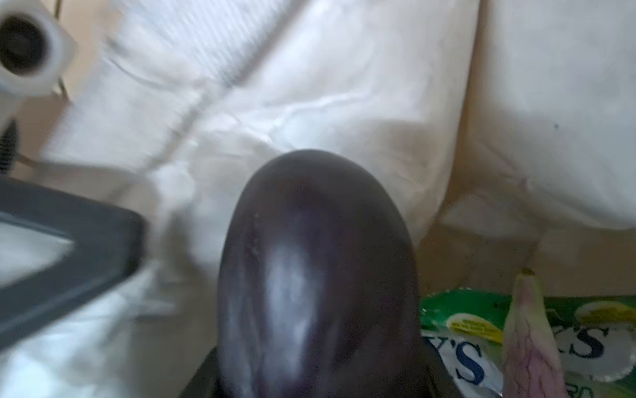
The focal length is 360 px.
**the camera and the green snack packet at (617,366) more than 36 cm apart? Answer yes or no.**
no

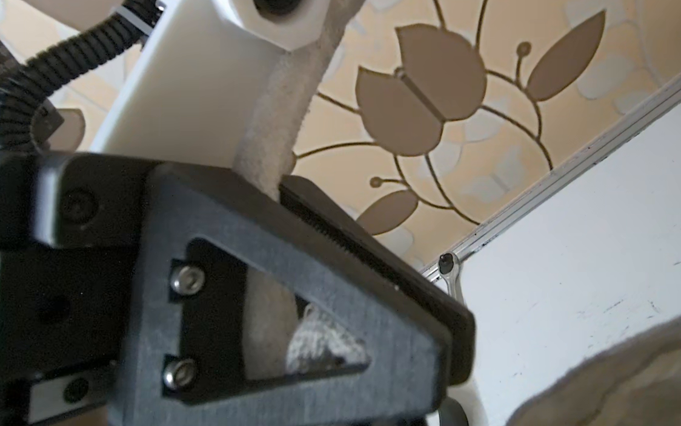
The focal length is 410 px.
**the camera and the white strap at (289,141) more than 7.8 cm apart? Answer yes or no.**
yes

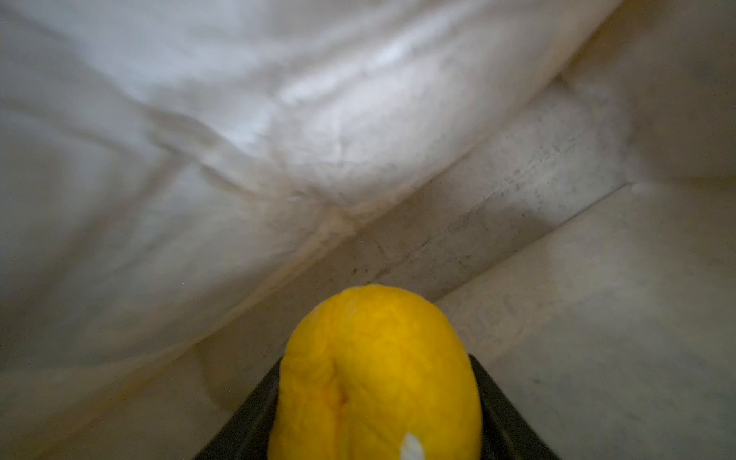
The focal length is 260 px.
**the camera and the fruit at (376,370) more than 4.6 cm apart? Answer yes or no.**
yes

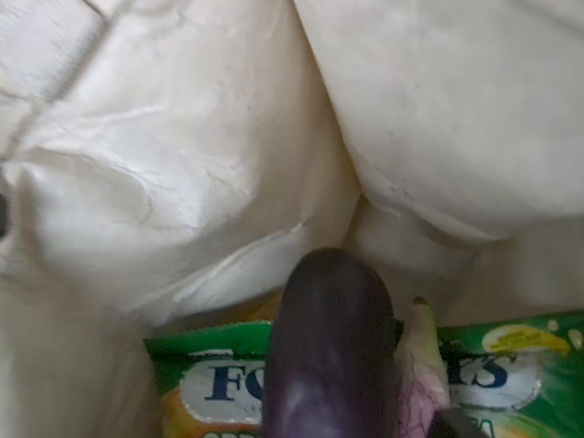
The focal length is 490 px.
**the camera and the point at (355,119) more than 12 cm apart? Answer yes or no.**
yes

